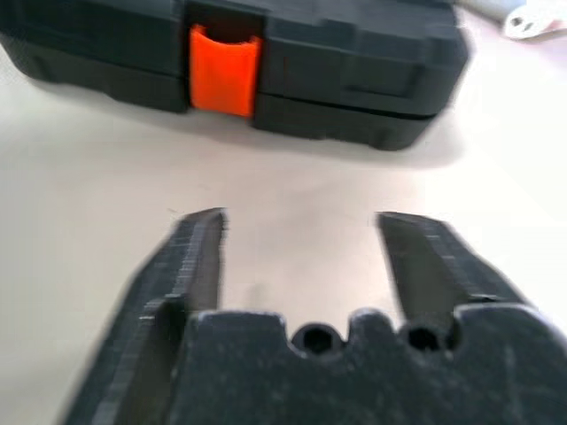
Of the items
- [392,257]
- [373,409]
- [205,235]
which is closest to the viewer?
[373,409]

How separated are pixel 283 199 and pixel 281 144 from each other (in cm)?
3.7

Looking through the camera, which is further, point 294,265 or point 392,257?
point 294,265

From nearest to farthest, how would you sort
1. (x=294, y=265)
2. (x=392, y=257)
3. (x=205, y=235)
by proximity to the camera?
1. (x=205, y=235)
2. (x=392, y=257)
3. (x=294, y=265)

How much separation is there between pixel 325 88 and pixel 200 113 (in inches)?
2.66

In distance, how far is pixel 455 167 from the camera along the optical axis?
19.8 cm

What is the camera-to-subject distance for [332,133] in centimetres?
18.5

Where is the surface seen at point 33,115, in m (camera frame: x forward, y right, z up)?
(0.167, -0.118, 0.046)

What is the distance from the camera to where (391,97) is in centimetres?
16.7

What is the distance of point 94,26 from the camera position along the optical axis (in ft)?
0.495

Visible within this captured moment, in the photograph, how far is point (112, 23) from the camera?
0.488 ft

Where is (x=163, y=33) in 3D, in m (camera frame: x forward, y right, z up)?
(0.149, -0.049, 0.076)

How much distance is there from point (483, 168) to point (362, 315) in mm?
179

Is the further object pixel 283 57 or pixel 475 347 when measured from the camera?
pixel 283 57

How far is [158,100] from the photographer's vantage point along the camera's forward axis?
175mm

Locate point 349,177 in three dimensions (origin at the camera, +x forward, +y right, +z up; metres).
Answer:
(0.178, 0.036, 0.017)

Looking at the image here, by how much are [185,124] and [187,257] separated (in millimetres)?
124

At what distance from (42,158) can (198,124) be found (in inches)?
2.86

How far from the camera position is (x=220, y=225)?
0.369 ft

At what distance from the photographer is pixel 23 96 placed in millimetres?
173

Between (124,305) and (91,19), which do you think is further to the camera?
(91,19)

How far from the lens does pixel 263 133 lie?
0.611ft

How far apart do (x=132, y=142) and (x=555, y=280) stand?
211 millimetres
